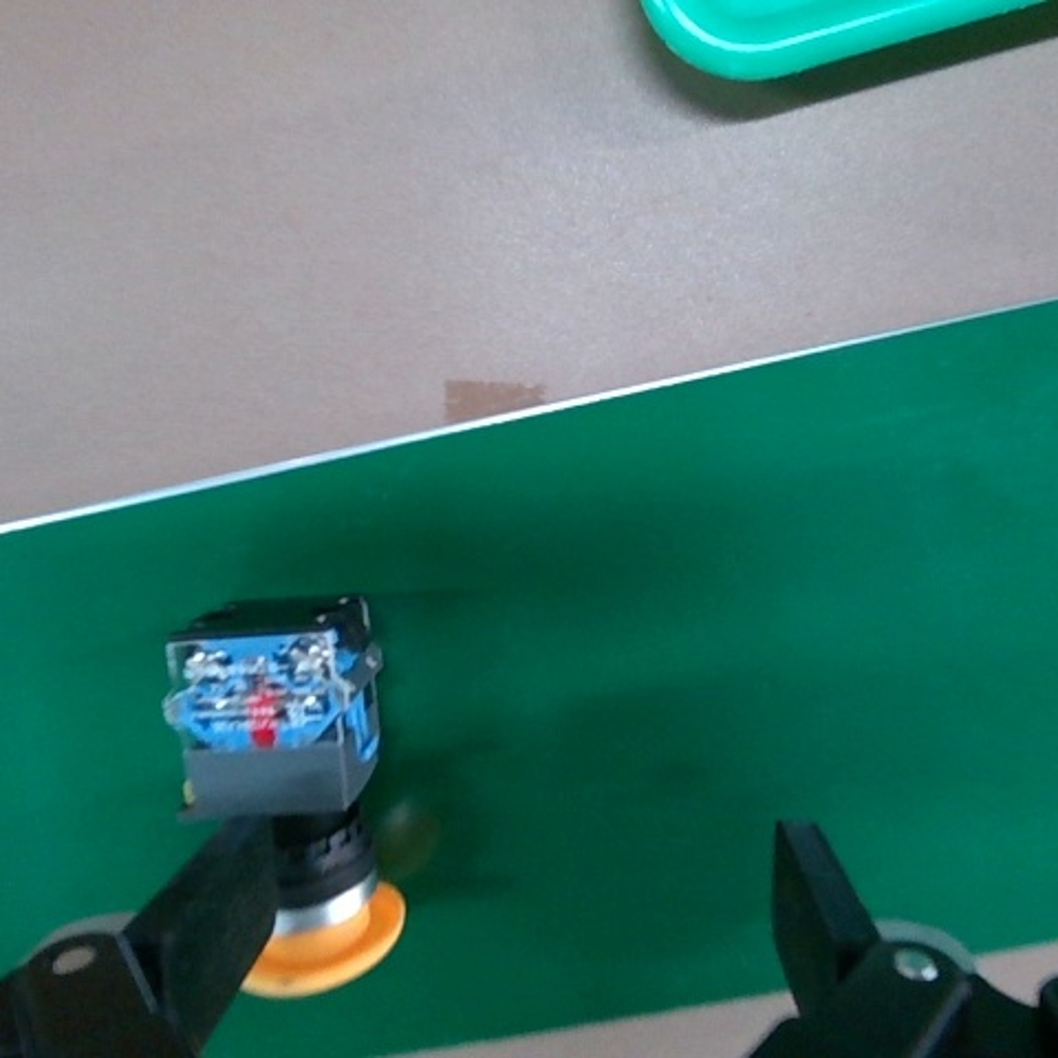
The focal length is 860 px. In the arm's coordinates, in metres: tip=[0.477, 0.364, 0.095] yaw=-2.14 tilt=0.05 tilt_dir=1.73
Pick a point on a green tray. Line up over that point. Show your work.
Green tray: at (730, 38)
Going straight down, the gripper lands at: (544, 772)
Offset right in the picture ≈ 0.047 m
Offset up in the picture ≈ 0.174 m
Picture right, in the arm's axes = (cos(yaw), sin(yaw)) = (cos(-2.14), sin(-2.14)) = (-0.539, -0.842)
Picture up, in the arm's axes = (-sin(yaw), cos(yaw)) = (0.842, -0.539)
Move = offset right × picture right + offset up × picture up = 0.047 × (-0.539, -0.842) + 0.174 × (0.842, -0.539) = (0.121, -0.133) m
Target = tip + move = (0.477, 0.364) + (0.121, -0.133) = (0.598, 0.231) m
Distance to move = √(0.121² + (-0.133)²) = 0.180 m
Already lined up (within 0.02 m)? 0.180 ≥ 0.02, so no
